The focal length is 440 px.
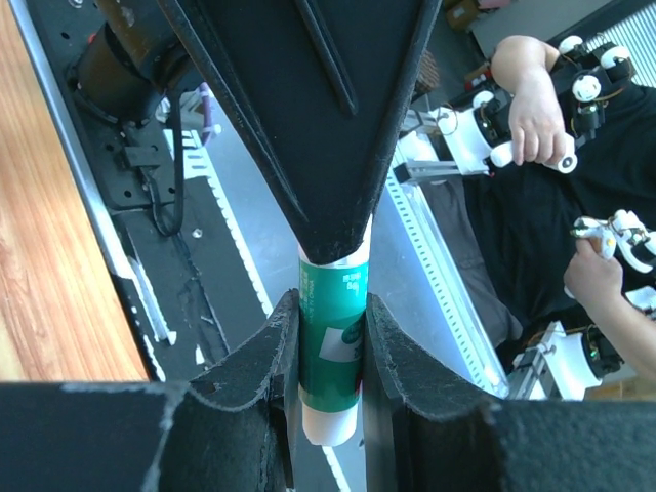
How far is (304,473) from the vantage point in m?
0.376

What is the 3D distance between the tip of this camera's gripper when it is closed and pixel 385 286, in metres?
0.447

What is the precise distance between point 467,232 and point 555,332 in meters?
0.289

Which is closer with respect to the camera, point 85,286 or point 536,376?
point 85,286

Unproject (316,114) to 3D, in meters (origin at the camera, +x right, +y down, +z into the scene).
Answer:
(-0.002, -0.028, 0.094)

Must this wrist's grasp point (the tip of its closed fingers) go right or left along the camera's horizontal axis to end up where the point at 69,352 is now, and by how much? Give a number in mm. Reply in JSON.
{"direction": "left", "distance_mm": 166}

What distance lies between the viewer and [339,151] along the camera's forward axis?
97mm

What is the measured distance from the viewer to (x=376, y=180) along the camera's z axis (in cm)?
10.1

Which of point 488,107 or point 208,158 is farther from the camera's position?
point 488,107

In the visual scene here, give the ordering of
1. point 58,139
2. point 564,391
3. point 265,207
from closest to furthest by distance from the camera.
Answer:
point 58,139, point 265,207, point 564,391

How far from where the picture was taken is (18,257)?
282mm

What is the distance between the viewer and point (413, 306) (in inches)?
24.61

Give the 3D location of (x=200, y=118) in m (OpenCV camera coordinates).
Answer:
(-0.126, -0.126, 0.442)

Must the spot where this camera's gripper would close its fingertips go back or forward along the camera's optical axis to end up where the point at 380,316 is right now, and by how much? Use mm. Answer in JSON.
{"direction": "back", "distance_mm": 34}

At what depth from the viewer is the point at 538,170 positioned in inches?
39.90

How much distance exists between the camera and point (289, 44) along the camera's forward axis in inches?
3.48

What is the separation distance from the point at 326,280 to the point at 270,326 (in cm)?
1.8

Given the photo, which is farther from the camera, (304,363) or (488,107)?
(488,107)

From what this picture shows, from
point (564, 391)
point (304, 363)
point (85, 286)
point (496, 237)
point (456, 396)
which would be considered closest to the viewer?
point (456, 396)

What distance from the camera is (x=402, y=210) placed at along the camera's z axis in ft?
2.342

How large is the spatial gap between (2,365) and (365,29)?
0.913ft

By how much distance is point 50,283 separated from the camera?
0.949 feet

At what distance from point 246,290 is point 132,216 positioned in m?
0.115

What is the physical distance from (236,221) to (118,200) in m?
0.115

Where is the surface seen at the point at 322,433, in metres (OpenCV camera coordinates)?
(-0.002, 0.058, 0.137)

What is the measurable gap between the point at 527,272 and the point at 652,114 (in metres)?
0.411

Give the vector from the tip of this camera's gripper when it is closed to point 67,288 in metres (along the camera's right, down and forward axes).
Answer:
(-0.175, 0.009, 0.147)
